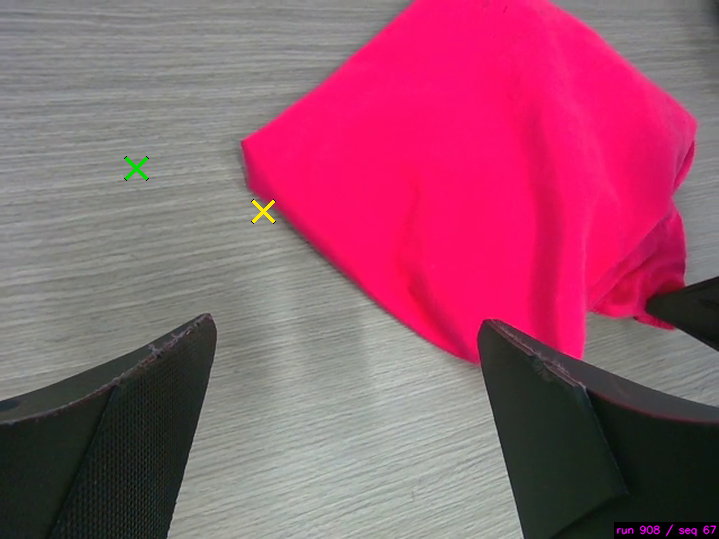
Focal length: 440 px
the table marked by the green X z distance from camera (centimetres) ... 24.2
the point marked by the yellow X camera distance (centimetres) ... 26.0
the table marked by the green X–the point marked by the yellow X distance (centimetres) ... 7.2
